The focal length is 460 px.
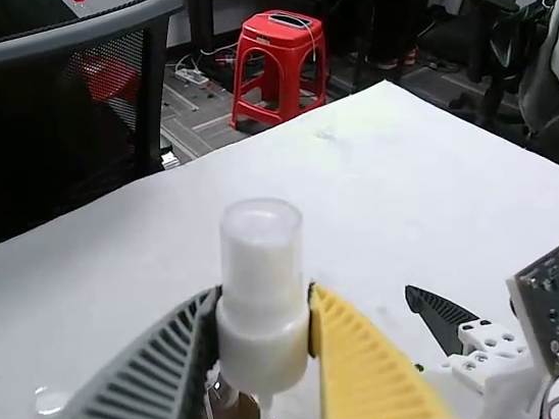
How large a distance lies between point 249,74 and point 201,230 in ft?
4.635

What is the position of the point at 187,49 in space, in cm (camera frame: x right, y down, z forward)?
(-40.6, -70.4, 201.5)

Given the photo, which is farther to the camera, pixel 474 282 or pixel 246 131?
pixel 246 131

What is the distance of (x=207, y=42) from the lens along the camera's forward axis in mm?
1998

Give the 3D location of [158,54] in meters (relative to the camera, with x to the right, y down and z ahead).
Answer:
(-0.135, -0.173, 0.513)

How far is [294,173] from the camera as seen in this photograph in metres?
0.558

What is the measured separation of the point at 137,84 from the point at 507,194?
1.478 feet

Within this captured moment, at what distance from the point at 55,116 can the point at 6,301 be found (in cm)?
20.0

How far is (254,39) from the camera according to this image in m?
1.514

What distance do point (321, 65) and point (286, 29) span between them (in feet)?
0.709

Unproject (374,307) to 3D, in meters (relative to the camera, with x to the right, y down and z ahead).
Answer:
(0.086, 0.088, 0.419)

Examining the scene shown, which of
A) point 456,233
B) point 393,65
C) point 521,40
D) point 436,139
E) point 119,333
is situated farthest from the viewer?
point 393,65

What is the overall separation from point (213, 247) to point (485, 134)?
16.30 inches

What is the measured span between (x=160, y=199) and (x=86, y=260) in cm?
10.7

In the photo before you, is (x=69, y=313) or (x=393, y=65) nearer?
(x=69, y=313)

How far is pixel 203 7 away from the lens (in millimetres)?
1909

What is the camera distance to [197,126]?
1.732m

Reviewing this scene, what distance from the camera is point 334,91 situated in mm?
1900

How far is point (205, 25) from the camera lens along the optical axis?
1.954 meters

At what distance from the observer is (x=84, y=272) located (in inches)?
17.07

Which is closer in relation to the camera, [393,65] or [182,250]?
[182,250]

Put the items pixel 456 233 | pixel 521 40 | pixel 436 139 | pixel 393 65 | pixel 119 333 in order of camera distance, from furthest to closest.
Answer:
1. pixel 393 65
2. pixel 521 40
3. pixel 436 139
4. pixel 456 233
5. pixel 119 333

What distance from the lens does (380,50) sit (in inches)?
80.11
